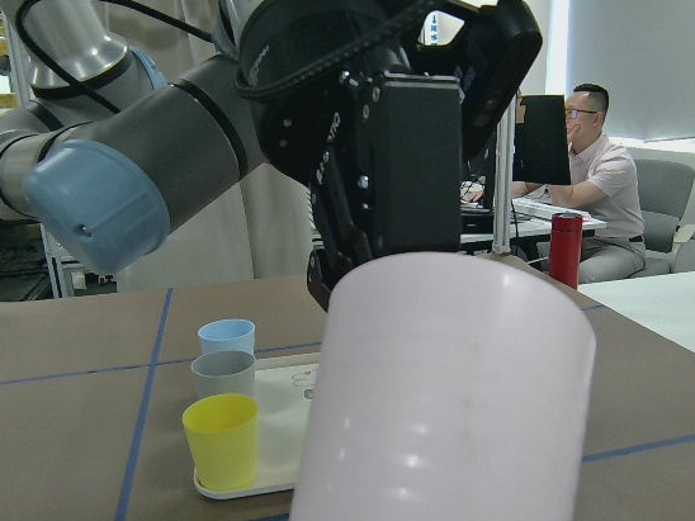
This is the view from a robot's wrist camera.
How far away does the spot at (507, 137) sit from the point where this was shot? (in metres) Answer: Maybe 1.33 metres.
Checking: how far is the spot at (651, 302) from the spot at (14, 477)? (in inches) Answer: It's about 51 inches.
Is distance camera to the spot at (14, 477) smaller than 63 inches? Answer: Yep
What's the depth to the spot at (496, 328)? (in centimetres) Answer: Roughly 15 centimetres.
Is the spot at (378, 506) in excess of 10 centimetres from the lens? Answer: Yep
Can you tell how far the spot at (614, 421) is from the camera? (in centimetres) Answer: Somewhere near 70 centimetres.
